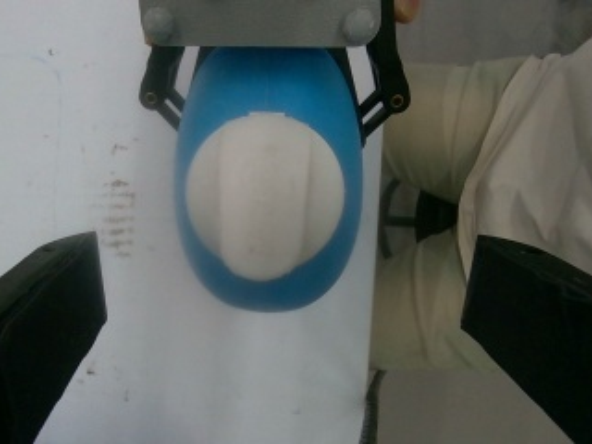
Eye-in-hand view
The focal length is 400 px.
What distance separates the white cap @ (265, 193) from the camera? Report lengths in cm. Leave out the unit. 9.3
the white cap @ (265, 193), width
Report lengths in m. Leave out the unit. 0.039
